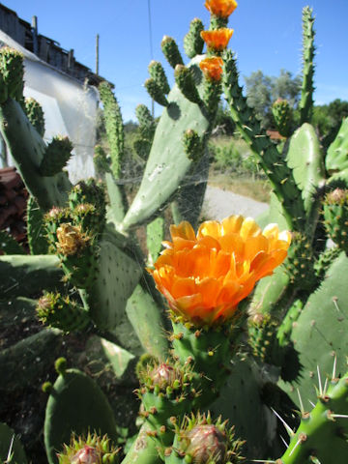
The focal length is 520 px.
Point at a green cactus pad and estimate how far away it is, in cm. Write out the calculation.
Position in the image: (166, 156)
Opposite edges: (126, 229), (197, 61)
Span in the image = sqrt((197 - 126)**2 + (229 - 61)**2) = 182 px
Physical span ~ 30.0 cm
Distance from the camera = focal length * physical span / span in the image = 520 * 30.0 / 182 = 85.7 cm
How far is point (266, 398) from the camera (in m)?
0.647
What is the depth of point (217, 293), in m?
0.526
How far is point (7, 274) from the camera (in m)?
0.690
